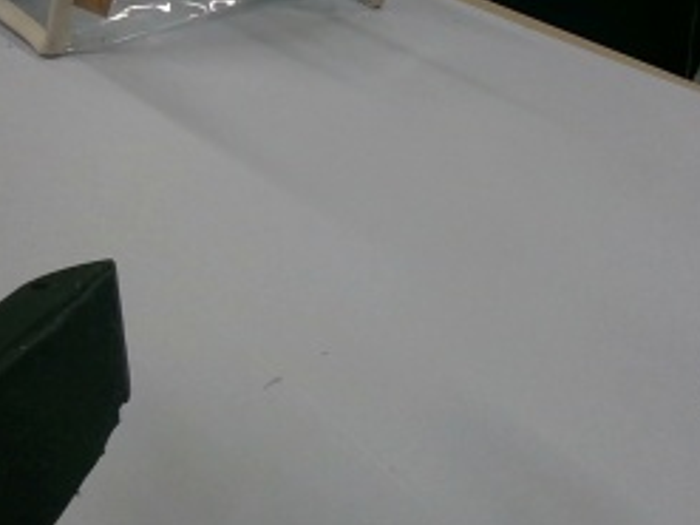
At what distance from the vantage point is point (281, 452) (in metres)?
0.162

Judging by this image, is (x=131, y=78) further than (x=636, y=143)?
No

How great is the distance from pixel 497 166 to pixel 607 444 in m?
0.155

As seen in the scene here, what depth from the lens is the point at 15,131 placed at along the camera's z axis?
0.259 metres

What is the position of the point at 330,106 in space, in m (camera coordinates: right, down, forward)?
(-0.010, -0.081, 0.319)

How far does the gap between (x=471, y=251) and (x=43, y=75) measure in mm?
223

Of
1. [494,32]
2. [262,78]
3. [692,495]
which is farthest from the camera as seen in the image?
[494,32]

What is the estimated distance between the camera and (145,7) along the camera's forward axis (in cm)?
36.7

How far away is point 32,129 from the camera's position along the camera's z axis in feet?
0.859

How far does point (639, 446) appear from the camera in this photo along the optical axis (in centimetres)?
17.9

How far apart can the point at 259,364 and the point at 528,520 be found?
3.34 inches

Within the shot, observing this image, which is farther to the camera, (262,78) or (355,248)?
(262,78)

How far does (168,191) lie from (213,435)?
0.114 m

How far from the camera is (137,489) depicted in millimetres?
149

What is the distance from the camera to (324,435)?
0.168 metres

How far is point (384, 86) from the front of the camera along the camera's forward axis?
0.347 meters

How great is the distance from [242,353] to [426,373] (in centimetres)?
5.6

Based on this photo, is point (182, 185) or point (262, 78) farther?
point (262, 78)

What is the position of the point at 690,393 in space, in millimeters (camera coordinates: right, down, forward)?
(111, 43, 198)

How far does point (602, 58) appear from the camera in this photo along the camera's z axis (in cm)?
44.4

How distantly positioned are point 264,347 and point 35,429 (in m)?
0.120

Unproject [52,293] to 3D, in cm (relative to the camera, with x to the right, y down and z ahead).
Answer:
(-3.8, 0.4, 7.9)

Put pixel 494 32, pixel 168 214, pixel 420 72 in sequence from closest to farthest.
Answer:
pixel 168 214, pixel 420 72, pixel 494 32
